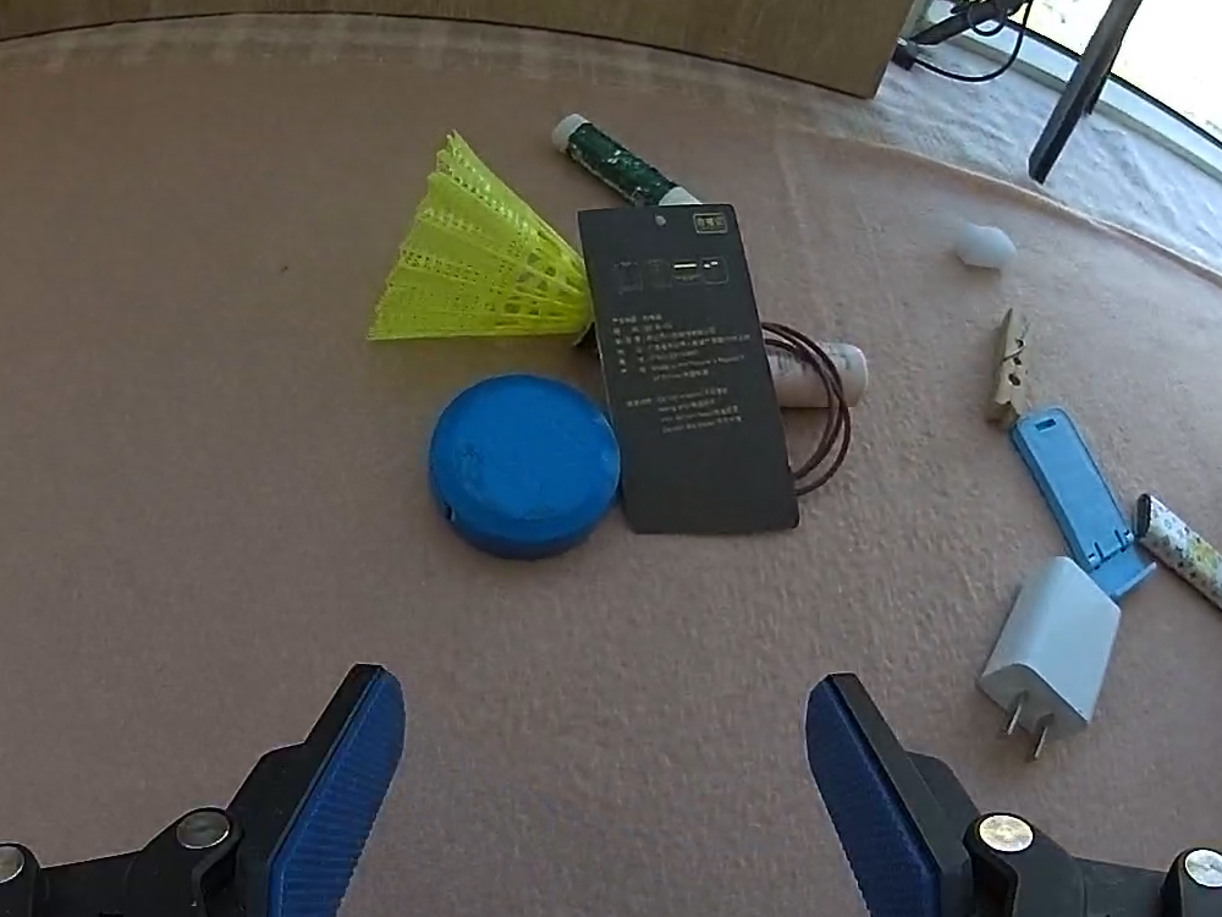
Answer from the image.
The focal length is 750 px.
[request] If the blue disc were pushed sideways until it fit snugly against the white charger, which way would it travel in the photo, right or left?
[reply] right
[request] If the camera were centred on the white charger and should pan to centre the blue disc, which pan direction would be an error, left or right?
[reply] right
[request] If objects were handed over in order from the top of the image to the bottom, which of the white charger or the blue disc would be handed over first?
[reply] the blue disc
